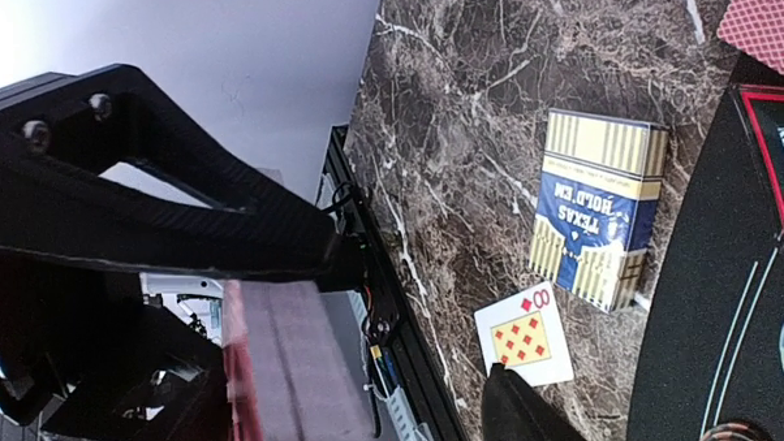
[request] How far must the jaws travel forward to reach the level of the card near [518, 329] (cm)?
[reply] 13 cm forward.
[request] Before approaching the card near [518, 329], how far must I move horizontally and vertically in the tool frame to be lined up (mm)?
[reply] Go 106 mm right and 123 mm down.
